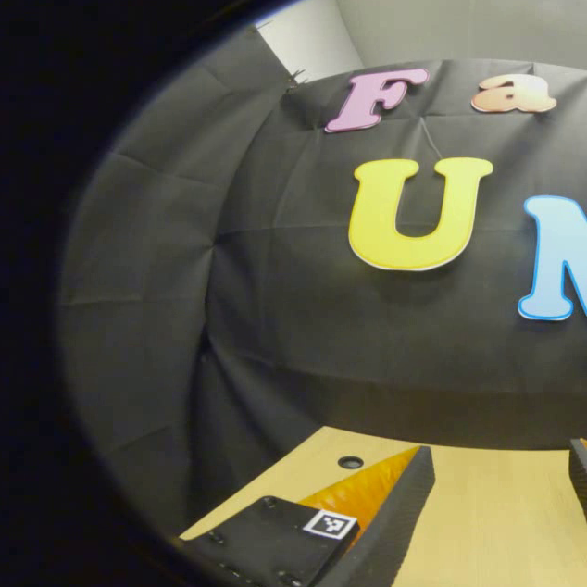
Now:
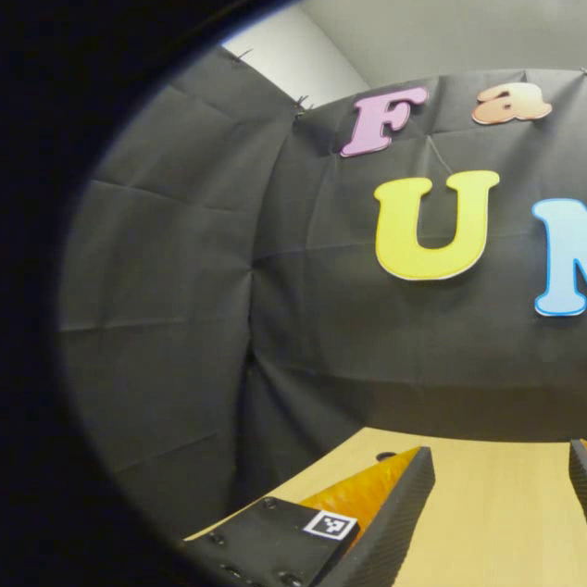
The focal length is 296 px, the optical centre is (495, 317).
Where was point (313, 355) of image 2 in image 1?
[271, 346]
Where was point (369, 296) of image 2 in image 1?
[337, 284]
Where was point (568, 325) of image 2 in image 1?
[550, 330]
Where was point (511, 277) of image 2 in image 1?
[495, 274]
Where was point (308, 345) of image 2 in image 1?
[267, 335]
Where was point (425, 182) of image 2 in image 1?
[411, 165]
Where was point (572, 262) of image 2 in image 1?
[561, 264]
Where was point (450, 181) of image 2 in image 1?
[439, 166]
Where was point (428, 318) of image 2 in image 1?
[399, 313]
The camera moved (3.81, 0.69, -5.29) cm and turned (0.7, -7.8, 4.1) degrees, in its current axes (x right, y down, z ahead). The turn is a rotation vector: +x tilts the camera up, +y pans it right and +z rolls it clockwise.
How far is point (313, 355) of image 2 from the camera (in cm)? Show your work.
In image 1: (271, 346)
Lens distortion: too large to triangulate
Estimated depth: about 70.1 cm
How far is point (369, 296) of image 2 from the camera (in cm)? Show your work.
In image 1: (337, 284)
Lens distortion: too large to triangulate
Estimated depth: about 67.6 cm
